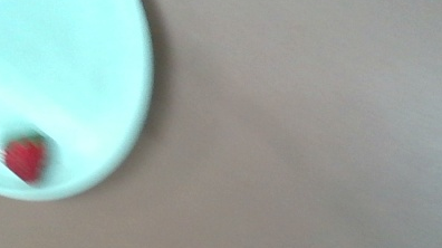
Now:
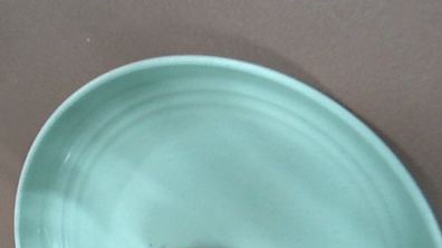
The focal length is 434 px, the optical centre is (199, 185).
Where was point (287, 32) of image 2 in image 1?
out of view
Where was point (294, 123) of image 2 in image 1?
out of view
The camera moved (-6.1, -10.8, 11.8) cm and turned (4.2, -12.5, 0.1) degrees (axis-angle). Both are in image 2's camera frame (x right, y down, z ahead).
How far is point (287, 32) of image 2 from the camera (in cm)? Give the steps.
In image 1: out of view, so can't triangulate
Depth ≈ 16.7 cm
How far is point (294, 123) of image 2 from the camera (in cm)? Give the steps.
In image 1: out of view, so can't triangulate
Depth ≈ 16.8 cm
